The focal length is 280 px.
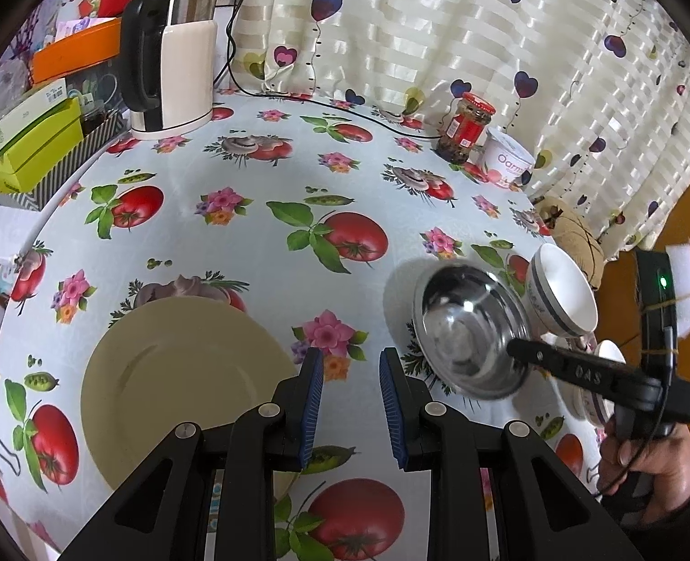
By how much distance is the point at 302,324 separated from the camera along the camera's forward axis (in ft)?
0.691

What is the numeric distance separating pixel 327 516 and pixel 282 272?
19.3 centimetres

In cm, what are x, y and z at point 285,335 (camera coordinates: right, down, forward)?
(-4.5, 4.1, 20.2)

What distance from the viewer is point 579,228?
552 mm

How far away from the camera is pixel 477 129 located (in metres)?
0.391

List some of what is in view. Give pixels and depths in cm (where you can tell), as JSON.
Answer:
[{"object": "curtain", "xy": [441, 39]}, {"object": "electric kettle", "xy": [173, 68]}, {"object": "flowered tablecloth", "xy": [259, 236], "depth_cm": 24.8}, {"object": "cream plate", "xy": [183, 384], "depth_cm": 14.5}]

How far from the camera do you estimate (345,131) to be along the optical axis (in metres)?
0.418

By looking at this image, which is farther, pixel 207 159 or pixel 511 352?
pixel 207 159

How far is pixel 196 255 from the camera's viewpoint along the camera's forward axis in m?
0.219

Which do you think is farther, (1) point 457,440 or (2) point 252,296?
(2) point 252,296

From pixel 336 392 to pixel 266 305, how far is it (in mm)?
85

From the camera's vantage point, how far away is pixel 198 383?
14.8cm

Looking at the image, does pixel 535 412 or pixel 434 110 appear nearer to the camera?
pixel 535 412

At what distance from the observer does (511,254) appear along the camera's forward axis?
34.0cm

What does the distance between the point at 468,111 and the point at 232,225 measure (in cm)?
40.8

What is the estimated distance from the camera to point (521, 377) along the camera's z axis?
188mm

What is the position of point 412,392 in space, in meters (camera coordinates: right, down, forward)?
(0.022, 0.037, 0.086)

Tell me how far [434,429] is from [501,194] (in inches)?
19.99
